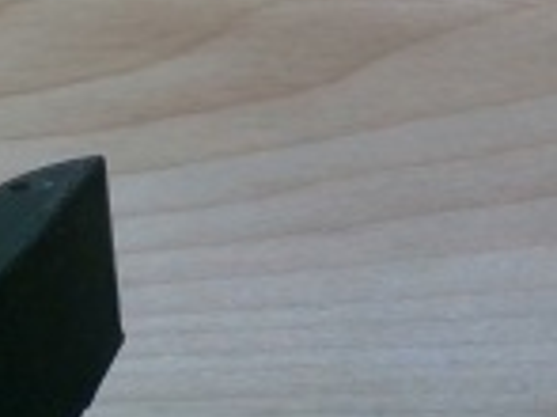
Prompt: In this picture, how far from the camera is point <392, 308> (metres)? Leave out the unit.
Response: 0.144

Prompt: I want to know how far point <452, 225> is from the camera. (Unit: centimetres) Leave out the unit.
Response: 14.9

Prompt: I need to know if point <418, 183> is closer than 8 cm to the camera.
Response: No.

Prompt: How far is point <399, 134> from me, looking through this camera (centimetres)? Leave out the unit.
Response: 15.9

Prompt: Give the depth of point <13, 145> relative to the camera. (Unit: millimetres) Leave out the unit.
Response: 167

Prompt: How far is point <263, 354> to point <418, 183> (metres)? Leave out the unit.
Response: 0.042

